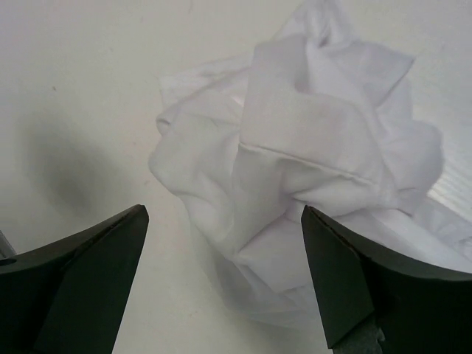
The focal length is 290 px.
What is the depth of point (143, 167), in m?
0.318
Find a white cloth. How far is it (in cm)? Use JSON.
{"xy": [296, 123], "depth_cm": 14.7}
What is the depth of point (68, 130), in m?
0.364
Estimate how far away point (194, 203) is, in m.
0.216
